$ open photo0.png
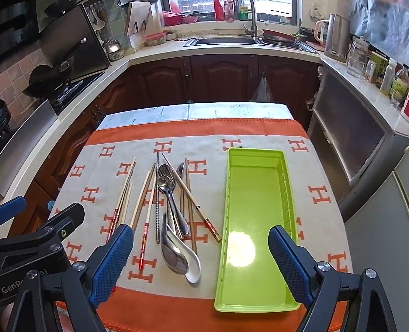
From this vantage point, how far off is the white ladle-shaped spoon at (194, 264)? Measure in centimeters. Somewhere near 26.8 cm.
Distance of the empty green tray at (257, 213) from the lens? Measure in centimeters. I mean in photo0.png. Around 32.3 cm.
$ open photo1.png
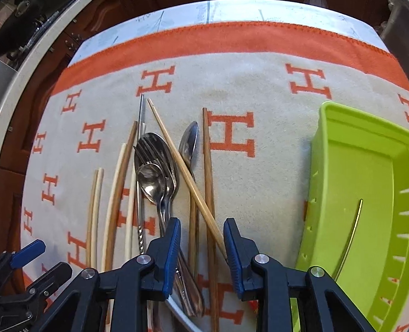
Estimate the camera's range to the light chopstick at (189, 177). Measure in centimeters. 15.3 cm, roughly.
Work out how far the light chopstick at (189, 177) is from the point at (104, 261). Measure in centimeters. approx 13.1 cm
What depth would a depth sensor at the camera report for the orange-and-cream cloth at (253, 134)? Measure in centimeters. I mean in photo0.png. 47.3 cm from the camera.
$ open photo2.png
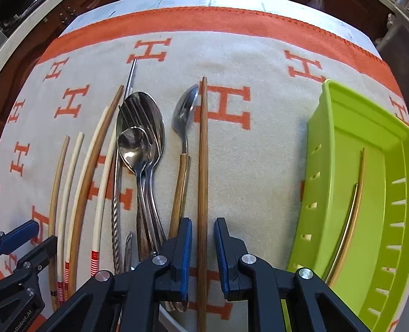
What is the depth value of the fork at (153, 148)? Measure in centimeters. Around 13.3 cm.
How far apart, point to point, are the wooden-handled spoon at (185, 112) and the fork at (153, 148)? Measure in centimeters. 3.9 cm or so.
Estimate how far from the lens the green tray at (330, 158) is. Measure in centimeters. Estimated at 8.9 cm.
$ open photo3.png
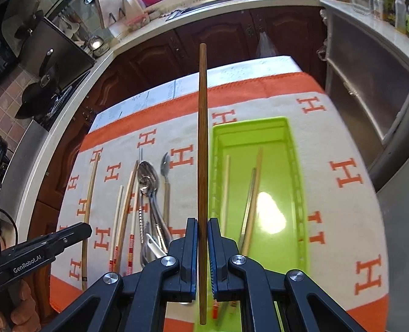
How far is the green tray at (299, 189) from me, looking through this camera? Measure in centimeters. That's 20.1 cm.
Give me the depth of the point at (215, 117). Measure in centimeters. Depth: 35.8 cm.
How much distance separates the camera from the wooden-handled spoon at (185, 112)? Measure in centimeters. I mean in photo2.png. The camera is 14.5 cm from the wooden-handled spoon at (185, 112).
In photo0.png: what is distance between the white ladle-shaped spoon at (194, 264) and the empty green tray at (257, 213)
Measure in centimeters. 14.3 cm or so.
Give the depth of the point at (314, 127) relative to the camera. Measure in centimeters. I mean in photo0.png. Maybe 99.5 cm.
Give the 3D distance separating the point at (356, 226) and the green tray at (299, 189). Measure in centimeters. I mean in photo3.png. 10.5 cm
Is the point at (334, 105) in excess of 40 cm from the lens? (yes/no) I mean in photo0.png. yes
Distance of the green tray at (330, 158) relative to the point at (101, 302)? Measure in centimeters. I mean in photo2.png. Just about 12.9 cm.
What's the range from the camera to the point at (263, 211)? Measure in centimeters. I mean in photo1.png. The depth is 14.2 cm.
